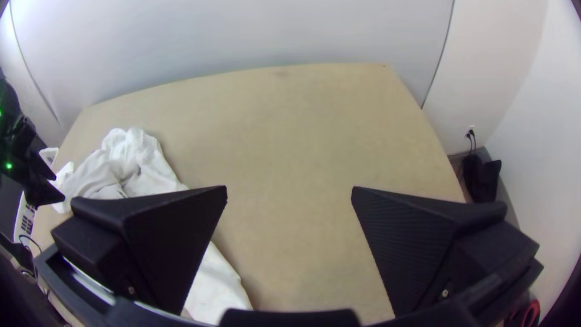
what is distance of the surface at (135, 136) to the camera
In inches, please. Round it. Roughly 14 in.
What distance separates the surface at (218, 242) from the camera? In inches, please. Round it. Approximately 10 in.
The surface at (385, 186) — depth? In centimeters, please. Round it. Roughly 30 cm from the viewpoint.
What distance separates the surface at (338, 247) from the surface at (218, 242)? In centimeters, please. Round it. I get 17 cm.
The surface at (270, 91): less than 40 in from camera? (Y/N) Y
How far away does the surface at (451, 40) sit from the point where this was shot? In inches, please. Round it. 21 in or so.
